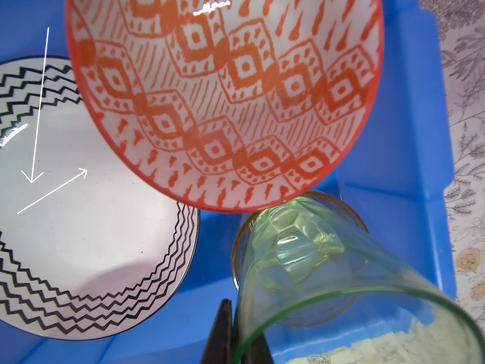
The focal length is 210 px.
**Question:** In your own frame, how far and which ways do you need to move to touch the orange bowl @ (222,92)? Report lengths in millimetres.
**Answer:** Left 7 millimeters, then up 81 millimeters, then forward 75 millimeters.

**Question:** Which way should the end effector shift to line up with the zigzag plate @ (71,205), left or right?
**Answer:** Left.

